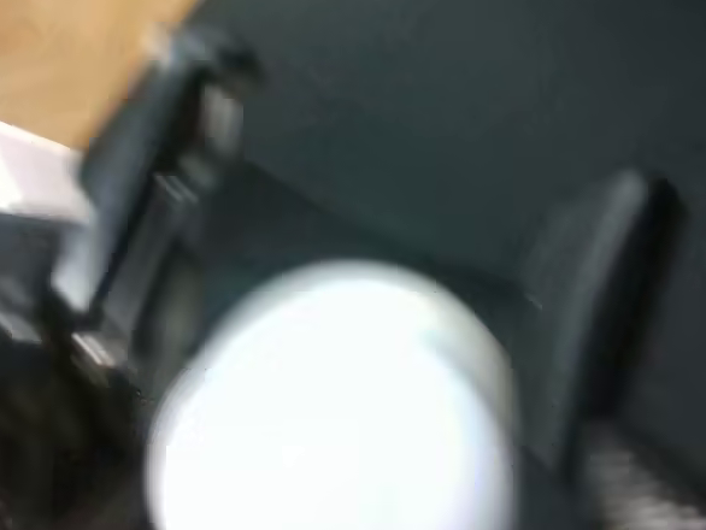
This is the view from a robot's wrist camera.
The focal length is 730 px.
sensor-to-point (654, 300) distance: 16.3 inches
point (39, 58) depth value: 50.1 inches
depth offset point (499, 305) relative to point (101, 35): -27.8 inches
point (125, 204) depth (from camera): 7.7 inches
